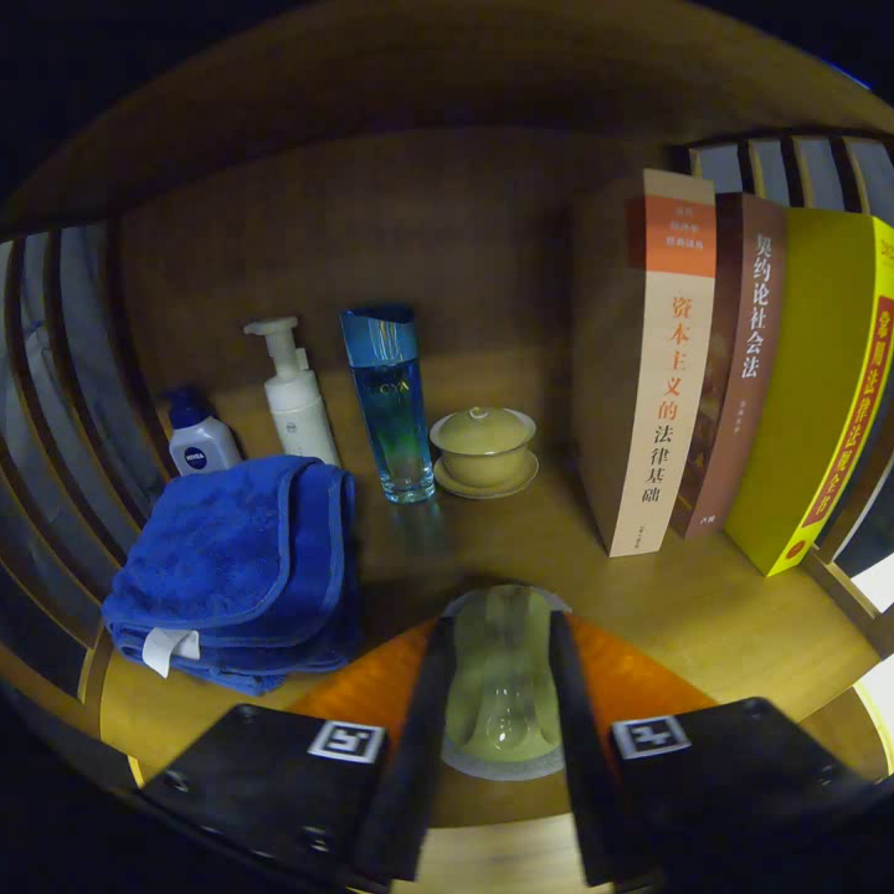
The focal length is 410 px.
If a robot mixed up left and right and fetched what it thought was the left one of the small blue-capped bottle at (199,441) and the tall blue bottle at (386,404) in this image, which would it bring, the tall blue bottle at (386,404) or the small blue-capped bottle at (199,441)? the tall blue bottle
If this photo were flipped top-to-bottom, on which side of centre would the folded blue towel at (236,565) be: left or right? left
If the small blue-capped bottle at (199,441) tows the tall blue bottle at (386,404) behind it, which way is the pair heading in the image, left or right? left
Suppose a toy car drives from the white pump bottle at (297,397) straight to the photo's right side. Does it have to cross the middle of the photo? yes
